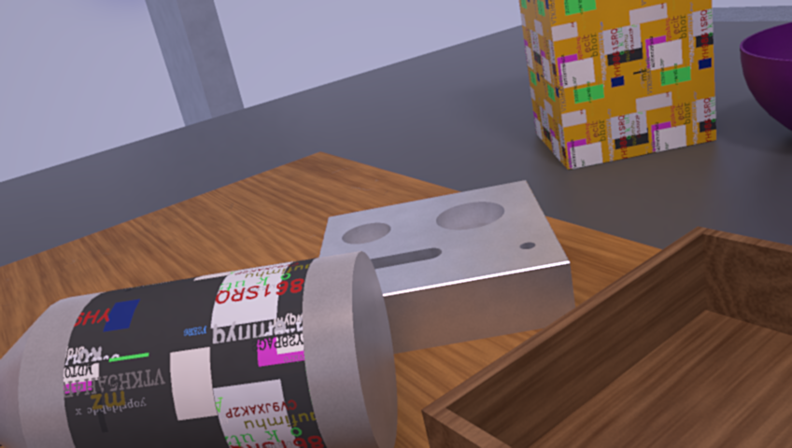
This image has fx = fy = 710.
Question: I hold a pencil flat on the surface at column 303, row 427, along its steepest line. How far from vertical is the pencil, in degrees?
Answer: 2 deg

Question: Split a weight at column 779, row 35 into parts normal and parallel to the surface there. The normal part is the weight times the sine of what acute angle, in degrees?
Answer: 3 deg

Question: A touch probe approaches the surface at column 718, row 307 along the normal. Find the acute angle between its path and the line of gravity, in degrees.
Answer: 89 deg

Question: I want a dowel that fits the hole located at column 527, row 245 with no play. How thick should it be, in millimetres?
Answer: 7 millimeters

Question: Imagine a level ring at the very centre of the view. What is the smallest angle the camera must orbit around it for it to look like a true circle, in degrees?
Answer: 68 deg

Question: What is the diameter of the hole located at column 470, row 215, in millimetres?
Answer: 33 millimeters

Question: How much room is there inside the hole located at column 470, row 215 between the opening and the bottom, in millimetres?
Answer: 12 millimeters

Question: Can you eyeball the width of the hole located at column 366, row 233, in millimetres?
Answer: 24 millimeters

